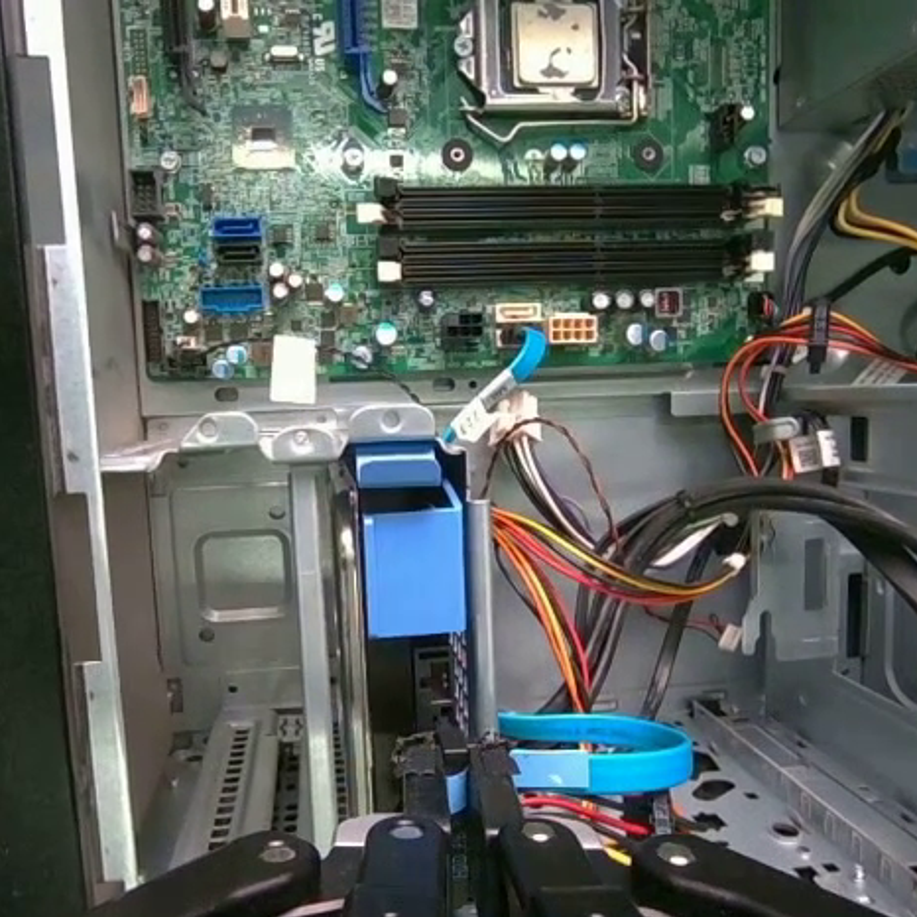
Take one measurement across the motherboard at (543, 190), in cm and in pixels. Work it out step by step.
True size: about 23.7 cm
Edge pixels: (130, 190), (770, 190)
Size in the image = 770 - 130 = 640 px
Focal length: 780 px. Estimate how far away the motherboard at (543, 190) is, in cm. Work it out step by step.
Depth = focal length * true size / size in the image = 780 * 23.7 / 640 = 28.9 cm
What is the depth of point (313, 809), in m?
0.169
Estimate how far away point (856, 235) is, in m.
0.280
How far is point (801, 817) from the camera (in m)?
0.250
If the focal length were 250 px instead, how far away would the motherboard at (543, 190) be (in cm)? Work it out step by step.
Depth = focal length * true size / size in the image = 250 * 23.7 / 640 = 9.3 cm
